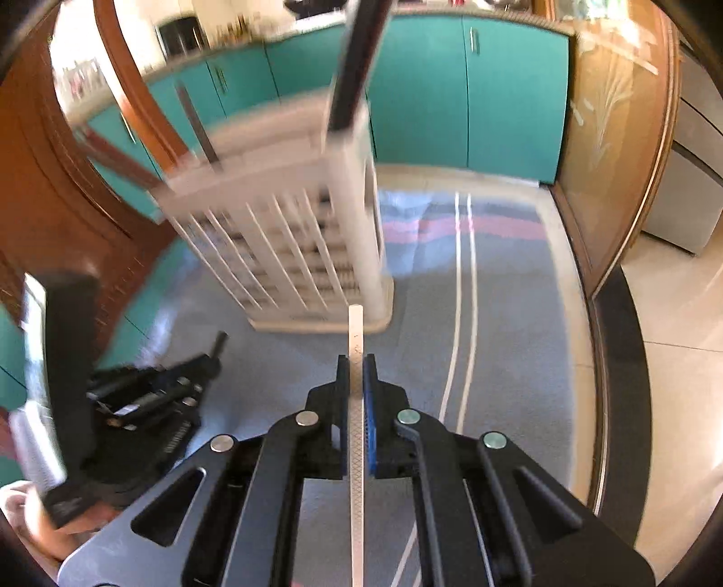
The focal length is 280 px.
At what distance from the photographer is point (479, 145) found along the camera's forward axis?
3.257 feet

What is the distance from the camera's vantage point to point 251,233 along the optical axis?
16.5 cm

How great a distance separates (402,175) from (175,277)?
1.12 metres

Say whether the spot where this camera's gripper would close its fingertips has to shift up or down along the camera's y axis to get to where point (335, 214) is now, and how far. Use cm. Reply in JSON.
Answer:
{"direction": "up", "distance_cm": 8.1}

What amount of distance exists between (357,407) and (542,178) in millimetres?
1347

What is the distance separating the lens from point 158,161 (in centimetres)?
25.9

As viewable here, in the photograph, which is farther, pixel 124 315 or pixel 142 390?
pixel 124 315

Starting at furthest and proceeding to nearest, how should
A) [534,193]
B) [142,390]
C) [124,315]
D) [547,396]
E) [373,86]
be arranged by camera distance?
[534,193] > [373,86] > [124,315] > [547,396] > [142,390]

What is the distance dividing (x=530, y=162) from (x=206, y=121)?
131.3 centimetres

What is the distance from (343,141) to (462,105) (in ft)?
3.64

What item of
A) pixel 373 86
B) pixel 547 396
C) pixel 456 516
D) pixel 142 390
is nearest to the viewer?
pixel 456 516

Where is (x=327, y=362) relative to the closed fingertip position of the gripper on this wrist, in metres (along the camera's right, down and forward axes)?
(-0.025, 0.018, 0.084)

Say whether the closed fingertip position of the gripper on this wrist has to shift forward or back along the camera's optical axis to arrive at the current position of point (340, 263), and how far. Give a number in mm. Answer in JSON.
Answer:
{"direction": "forward", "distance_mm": 56}

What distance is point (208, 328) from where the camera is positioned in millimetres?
254

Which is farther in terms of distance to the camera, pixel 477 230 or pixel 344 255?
pixel 477 230

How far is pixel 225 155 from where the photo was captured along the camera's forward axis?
0.589 ft

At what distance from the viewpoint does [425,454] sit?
6.2cm

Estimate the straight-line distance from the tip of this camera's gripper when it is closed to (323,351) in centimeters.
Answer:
9.7

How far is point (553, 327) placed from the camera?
6.93 inches

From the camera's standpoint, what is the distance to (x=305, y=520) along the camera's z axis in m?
0.14

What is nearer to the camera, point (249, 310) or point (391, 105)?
point (249, 310)

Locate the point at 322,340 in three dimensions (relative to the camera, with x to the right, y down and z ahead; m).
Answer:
(-0.030, 0.040, 0.228)

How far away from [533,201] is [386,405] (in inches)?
49.04

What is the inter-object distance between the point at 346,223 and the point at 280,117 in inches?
3.82

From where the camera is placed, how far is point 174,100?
0.56 metres

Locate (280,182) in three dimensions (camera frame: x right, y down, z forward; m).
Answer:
(-0.041, -0.059, 0.136)

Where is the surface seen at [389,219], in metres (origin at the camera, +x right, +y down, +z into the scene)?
(0.033, -0.080, 0.293)
